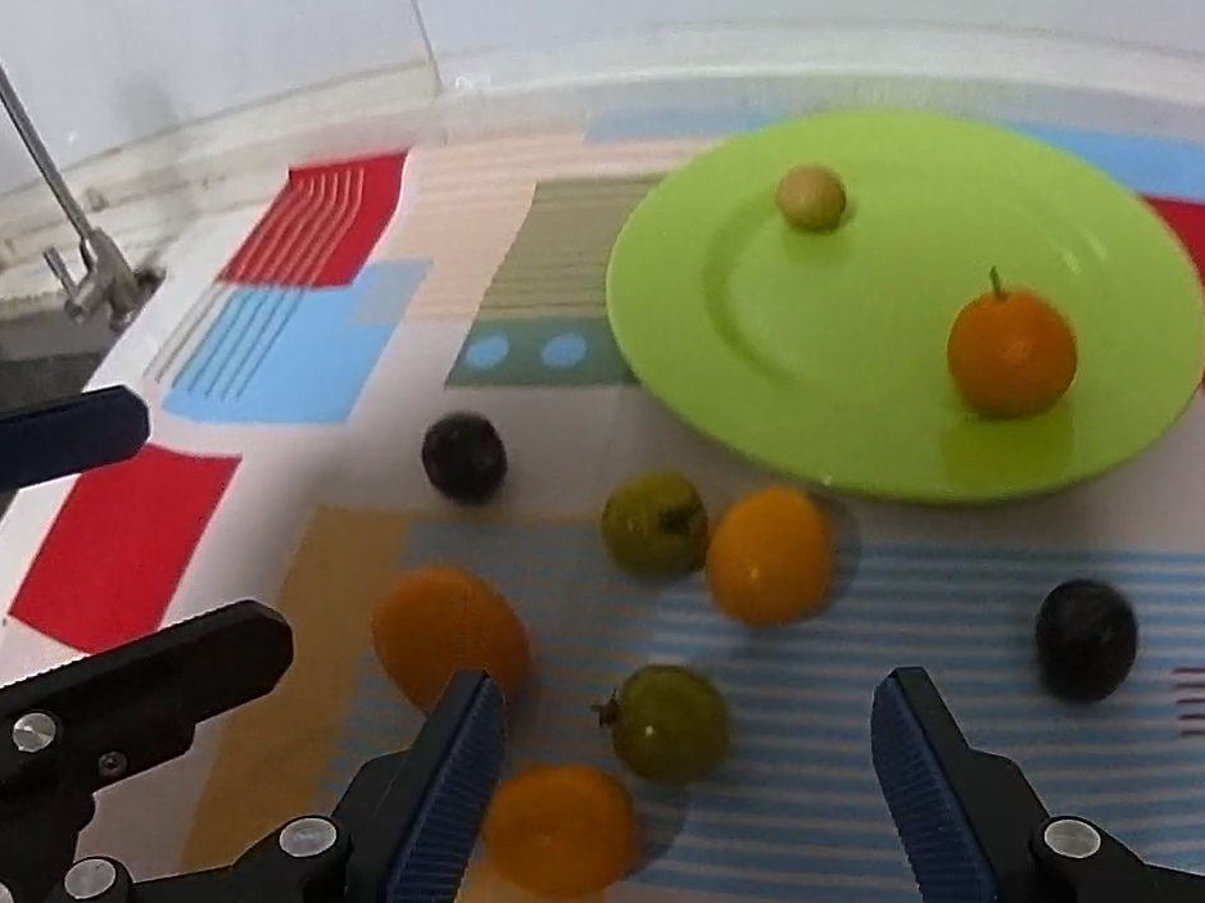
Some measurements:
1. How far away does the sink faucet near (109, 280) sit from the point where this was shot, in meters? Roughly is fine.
0.37 meters.
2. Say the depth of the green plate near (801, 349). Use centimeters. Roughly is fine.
26 centimeters.
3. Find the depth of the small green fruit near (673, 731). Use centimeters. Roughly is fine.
17 centimeters.
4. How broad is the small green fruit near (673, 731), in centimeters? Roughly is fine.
3 centimeters.
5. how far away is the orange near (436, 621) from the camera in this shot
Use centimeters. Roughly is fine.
18 centimeters.
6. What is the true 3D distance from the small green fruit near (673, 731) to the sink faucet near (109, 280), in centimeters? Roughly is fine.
44 centimeters.
